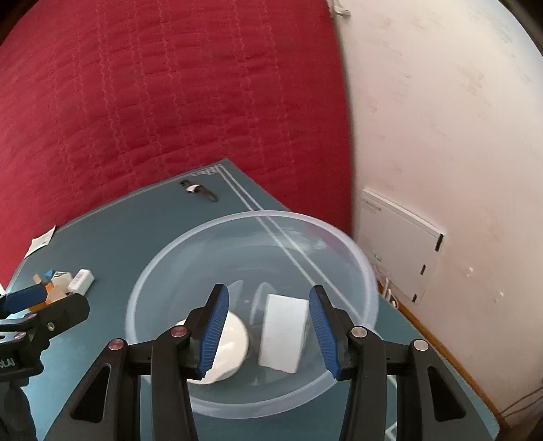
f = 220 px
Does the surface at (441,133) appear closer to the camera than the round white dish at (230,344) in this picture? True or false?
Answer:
false
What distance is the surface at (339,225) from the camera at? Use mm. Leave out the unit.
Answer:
943
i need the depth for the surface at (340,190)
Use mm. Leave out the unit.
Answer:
868
